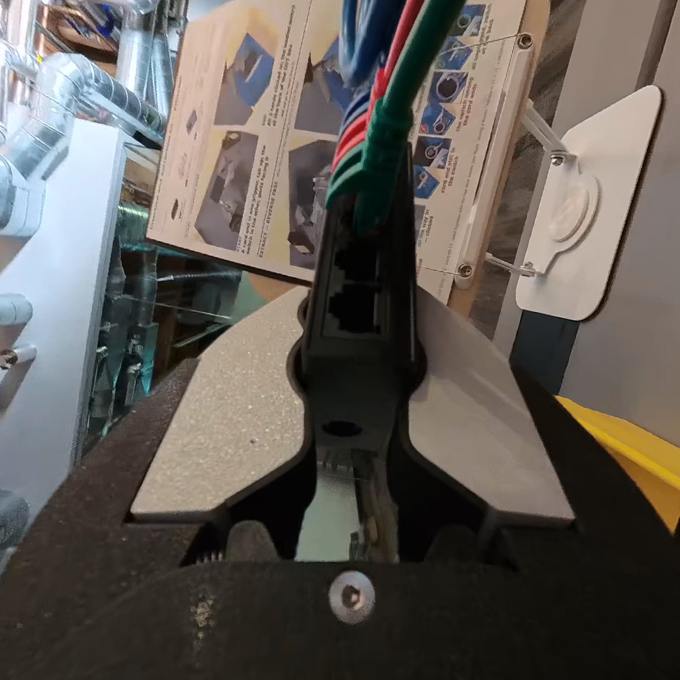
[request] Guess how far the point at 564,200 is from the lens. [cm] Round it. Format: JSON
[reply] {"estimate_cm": 43}
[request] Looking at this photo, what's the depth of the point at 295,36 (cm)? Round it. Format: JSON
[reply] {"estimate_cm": 38}
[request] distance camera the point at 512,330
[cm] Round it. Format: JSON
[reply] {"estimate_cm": 52}
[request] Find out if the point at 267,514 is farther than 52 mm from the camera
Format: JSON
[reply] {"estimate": true}
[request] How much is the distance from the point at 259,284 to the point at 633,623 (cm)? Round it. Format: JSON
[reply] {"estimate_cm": 40}
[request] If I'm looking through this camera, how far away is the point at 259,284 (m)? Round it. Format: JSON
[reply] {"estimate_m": 0.43}
